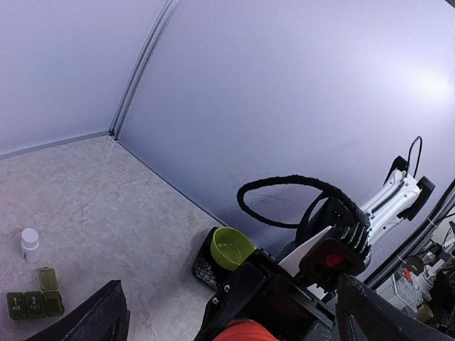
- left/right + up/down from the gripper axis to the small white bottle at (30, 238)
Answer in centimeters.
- 30.7 cm to the left, 13.7 cm down.
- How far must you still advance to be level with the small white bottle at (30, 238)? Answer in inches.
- 6.3 in.
